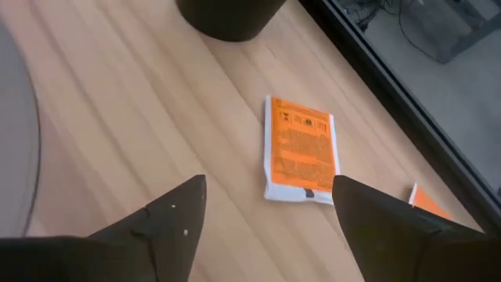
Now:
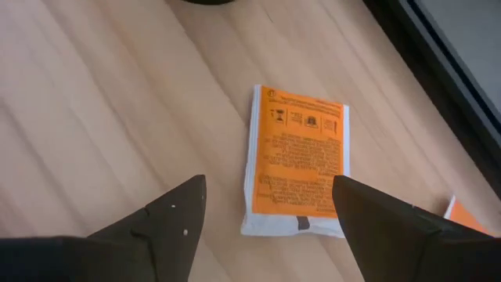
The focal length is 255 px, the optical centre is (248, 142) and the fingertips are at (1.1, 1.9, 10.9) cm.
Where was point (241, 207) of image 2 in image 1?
[262, 180]
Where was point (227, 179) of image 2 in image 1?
[250, 160]
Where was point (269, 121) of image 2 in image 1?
[279, 120]
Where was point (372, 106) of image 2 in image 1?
[349, 116]
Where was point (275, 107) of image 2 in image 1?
[282, 111]
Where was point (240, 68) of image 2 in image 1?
[255, 85]
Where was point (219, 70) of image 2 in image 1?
[240, 85]
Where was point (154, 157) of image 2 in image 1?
[197, 144]
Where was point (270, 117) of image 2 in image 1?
[279, 117]
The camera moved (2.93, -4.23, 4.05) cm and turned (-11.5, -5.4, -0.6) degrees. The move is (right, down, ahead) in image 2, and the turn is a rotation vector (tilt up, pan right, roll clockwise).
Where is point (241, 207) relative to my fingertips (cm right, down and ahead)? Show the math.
In image 1: (262, 180)
Lens distortion: small
Corrected for the turn = (262, 180) rotated by (11.5, 5.4, 0.6) degrees = (286, 129)
Disparity in y = 129 - 207 = -78 px
Pixels from centre = 129 - 142 = -13 px
Depth = (focal length * move down - pixels from centre * move ahead) / disparity = (255 * (-4.23) - (-13) * 4.05) / (-78) = (-1078.65 - (-52.65)) / (-78) = -1026 / (-78) = 13.2 cm
Right of the camera = (x - centre x) * depth / focal length = (241 - 248) * 13.2 / 255 = -0.4 cm
Down from the camera = (y - centre y) * depth / focal length = (207 - 142) * 13.2 / 255 = 3.4 cm
From the fingertips = (right, down, depth) - fingertips = (-0.4, 3.4, 13.2) - (1.1, 1.9, 10.9) = (-1.5, 1.5, 2.3) cm
Would the fingertips close on that exact spot? no
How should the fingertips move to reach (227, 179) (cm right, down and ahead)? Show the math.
In image 1: (250, 160)
Lens distortion: small
Corrected for the turn = (250, 160) rotated by (11.5, 5.4, 0.6) degrees = (274, 109)
Disparity in y = 109 - 179 = -70 px
Pixels from centre = 109 - 142 = -33 px
Depth = (focal length * move down - pixels from centre * move ahead) / disparity = (255 * (-4.23) - (-33) * 4.05) / (-70) = (-1078.65 - (-133.65)) / (-70) = -945 / (-70) = 13.5 cm
Right of the camera = (x - centre x) * depth / focal length = (227 - 248) * 13.5 / 255 = -1.1 cm
Down from the camera = (y - centre y) * depth / focal length = (179 - 142) * 13.5 / 255 = 2.0 cm
From the fingertips = (right, down, depth) - fingertips = (-1.1, 2.0, 13.5) - (1.1, 1.9, 10.9) = (-2.2, 0.1, 2.6) cm
Would the fingertips close on that exact spot? no
